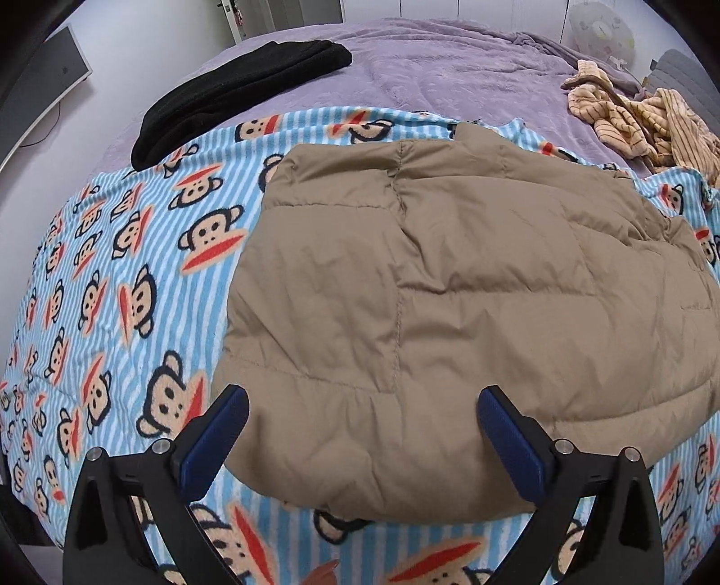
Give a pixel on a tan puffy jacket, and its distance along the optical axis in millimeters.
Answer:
[450, 306], 139 millimeters

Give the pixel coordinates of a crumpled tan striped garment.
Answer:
(638, 121)

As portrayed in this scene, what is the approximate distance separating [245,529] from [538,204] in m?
0.306

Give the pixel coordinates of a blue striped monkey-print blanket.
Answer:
(112, 279)

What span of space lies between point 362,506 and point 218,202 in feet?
1.018

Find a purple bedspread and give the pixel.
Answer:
[450,72]

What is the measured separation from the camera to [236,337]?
16.2 cm

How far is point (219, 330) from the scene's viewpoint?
204 mm

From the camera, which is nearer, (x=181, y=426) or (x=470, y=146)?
(x=181, y=426)

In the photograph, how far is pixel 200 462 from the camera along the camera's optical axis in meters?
0.063

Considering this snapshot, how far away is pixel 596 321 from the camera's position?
110 millimetres

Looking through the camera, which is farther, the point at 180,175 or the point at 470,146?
the point at 180,175

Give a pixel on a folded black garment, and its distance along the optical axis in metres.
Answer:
[243,85], 0.346 metres

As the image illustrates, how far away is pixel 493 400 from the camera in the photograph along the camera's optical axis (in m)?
0.097

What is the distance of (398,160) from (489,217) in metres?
0.104

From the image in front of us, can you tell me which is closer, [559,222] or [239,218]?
[559,222]

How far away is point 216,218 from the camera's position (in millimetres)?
252

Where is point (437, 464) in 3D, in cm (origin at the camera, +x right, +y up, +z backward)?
(3.4, -7.1, -10.7)

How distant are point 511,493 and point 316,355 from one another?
5.07 inches

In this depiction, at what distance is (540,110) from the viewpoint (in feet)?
1.184

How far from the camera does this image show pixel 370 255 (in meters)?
0.167

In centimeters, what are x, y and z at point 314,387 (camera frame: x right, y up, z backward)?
(-2.7, -4.5, -14.9)
